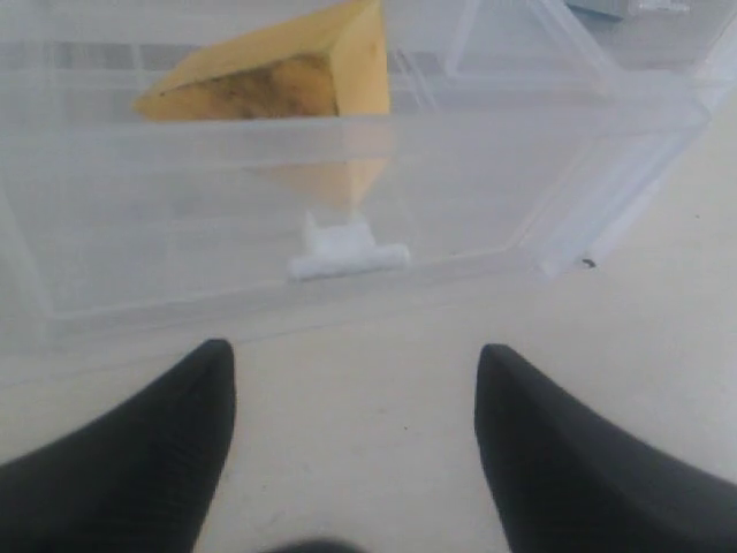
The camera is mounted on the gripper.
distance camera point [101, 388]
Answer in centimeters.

26.3

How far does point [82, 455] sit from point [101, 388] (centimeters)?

21.6

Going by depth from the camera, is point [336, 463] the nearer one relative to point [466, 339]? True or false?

True.

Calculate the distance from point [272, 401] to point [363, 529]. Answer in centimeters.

7.1

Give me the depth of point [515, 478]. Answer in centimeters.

9.9

